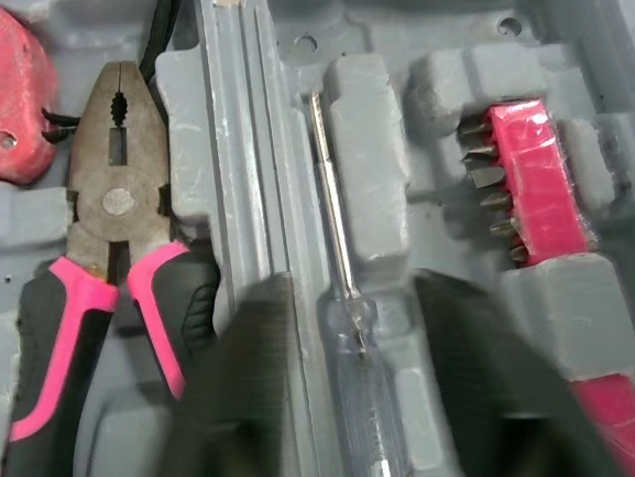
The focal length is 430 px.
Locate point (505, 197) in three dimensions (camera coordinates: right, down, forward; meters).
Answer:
(0.051, -0.011, 0.118)

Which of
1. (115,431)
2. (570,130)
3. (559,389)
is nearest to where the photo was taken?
(559,389)

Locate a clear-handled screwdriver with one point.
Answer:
[361,364]

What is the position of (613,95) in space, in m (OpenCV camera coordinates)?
(0.089, -0.043, 0.129)

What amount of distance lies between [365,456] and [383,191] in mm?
67

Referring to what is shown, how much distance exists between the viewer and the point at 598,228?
4.70 inches

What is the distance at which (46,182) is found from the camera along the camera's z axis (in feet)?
0.403

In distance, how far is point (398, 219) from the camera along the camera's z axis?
0.115 metres

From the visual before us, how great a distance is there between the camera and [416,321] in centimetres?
11.5

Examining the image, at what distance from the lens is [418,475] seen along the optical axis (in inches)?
4.14

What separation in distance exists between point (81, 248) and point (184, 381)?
4.3 centimetres

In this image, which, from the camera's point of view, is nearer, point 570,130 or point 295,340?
point 295,340

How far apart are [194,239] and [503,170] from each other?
0.087 metres

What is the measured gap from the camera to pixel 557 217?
0.115 meters

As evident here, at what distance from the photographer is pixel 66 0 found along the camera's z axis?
0.429 ft

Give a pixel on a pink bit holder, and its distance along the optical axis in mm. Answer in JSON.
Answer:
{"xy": [537, 188], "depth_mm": 116}

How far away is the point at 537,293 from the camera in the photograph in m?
0.110

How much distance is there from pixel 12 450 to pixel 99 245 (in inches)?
1.98

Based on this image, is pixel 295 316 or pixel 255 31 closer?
pixel 295 316
